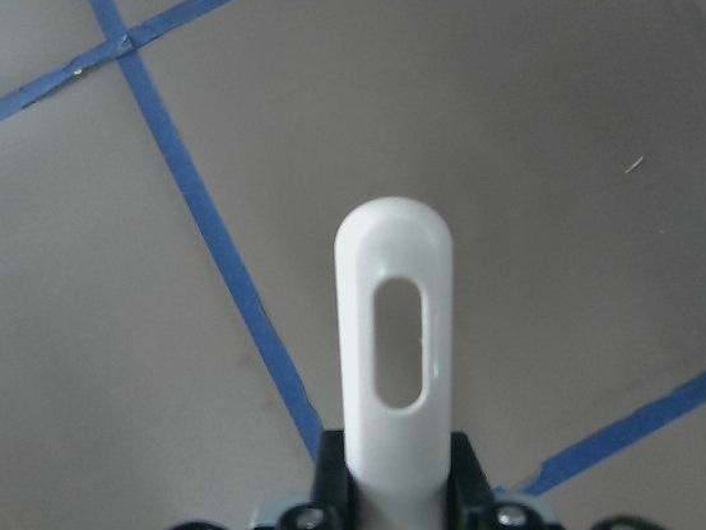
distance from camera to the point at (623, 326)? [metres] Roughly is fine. ~0.23 m.
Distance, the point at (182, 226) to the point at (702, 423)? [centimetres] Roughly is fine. ~22 cm.
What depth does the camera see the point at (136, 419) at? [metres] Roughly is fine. ~0.23 m.
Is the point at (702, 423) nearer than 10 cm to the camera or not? No.
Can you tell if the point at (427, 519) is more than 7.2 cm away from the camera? Yes.
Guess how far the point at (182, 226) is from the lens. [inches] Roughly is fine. ~10 in.
